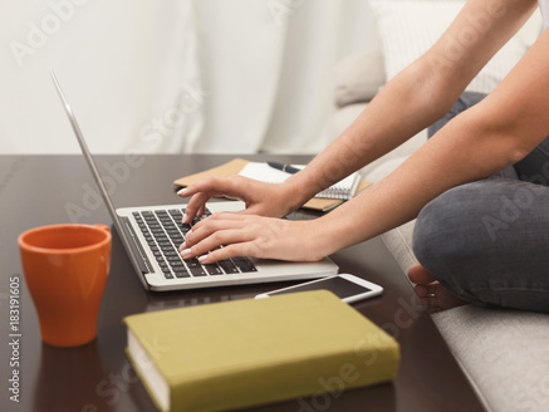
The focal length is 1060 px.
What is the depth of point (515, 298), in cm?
106.5
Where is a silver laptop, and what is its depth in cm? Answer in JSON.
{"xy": [168, 234], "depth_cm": 116.8}
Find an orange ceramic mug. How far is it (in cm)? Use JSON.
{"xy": [67, 279], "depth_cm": 89.1}
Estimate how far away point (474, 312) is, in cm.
110.6
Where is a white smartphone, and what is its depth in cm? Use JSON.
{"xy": [336, 287], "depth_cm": 105.6}
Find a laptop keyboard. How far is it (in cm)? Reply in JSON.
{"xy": [170, 241], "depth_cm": 114.3}
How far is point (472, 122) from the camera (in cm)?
108.0
